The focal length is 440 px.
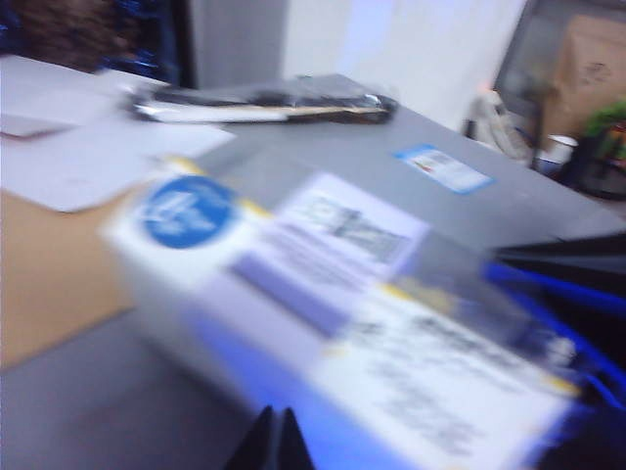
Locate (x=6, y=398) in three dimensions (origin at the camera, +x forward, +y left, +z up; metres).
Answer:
(0.148, 0.105, -0.054)

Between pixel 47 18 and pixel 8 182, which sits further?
pixel 47 18

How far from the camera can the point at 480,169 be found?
34.3cm

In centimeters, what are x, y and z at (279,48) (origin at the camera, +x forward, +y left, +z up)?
(55.0, 5.2, 23.1)

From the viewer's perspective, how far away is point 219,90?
37.3 centimetres

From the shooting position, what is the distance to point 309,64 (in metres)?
0.58

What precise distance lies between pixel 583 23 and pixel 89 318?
104.3 centimetres

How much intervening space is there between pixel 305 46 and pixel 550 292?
0.50 m

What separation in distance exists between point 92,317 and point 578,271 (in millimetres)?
177

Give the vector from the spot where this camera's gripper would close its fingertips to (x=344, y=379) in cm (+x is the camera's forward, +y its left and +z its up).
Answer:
(1.3, -1.5, 0.3)

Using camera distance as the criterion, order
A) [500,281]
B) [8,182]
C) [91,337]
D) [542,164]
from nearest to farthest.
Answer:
[500,281] → [91,337] → [8,182] → [542,164]

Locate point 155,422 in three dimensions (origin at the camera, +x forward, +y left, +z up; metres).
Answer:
(0.151, 0.056, -0.063)

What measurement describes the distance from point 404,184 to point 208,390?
0.20m

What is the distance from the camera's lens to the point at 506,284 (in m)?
0.15

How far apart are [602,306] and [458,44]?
2.509 ft

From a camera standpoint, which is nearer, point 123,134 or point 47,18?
point 123,134

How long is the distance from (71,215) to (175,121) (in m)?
0.12

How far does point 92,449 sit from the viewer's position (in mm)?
140

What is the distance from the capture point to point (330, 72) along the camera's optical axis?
617 millimetres

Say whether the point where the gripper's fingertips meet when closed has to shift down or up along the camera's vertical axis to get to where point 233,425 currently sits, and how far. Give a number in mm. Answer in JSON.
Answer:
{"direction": "down", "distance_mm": 28}

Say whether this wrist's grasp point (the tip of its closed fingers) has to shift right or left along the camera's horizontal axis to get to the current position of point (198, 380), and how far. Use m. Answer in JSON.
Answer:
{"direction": "left", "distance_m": 0.037}

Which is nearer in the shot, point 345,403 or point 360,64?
point 345,403

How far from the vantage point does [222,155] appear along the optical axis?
0.30 m

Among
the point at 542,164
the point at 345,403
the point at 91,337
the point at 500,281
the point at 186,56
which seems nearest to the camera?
the point at 345,403

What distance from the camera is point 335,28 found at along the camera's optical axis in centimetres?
58.0

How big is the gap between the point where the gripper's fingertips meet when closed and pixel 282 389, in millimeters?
16

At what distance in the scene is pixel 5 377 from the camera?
15.4cm
